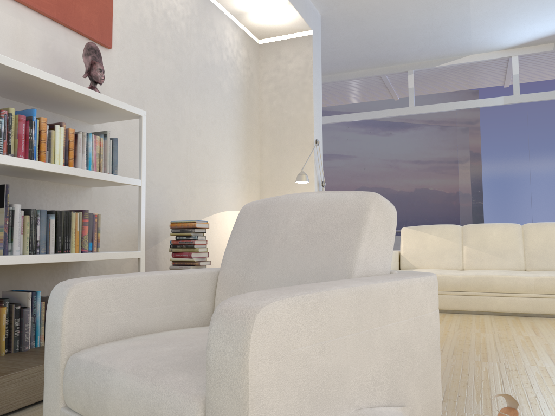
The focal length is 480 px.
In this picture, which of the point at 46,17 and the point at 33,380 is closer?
the point at 33,380

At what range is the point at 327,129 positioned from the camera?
1279 centimetres

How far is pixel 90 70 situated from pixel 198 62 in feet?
6.00

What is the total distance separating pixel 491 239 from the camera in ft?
16.2

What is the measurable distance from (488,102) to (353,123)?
228 inches

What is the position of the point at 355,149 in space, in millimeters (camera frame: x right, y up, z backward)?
(2103, 1590, -12993)

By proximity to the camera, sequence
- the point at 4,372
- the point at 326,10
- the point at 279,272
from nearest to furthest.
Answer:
the point at 279,272 → the point at 4,372 → the point at 326,10

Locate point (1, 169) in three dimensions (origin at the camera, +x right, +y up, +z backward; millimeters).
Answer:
(-1439, 199, -2505)

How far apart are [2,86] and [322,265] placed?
81.6 inches

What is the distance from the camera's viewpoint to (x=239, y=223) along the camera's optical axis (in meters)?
1.86

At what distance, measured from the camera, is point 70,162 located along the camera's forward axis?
2.66 meters

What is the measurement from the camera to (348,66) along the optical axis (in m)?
8.00

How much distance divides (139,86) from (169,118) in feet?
1.46

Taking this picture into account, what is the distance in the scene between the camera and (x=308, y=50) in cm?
581

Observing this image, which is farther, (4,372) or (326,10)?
(326,10)

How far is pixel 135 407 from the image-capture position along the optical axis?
1.10 metres

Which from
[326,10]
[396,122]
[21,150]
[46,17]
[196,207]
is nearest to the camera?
[21,150]

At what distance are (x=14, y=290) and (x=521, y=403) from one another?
2.47 m

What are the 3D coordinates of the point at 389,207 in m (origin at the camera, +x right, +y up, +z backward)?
(0.37, 0.00, -1.57)

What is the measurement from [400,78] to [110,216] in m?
6.34

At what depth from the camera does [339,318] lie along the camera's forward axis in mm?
1090

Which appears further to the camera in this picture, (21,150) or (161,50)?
(161,50)

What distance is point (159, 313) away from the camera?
5.40ft
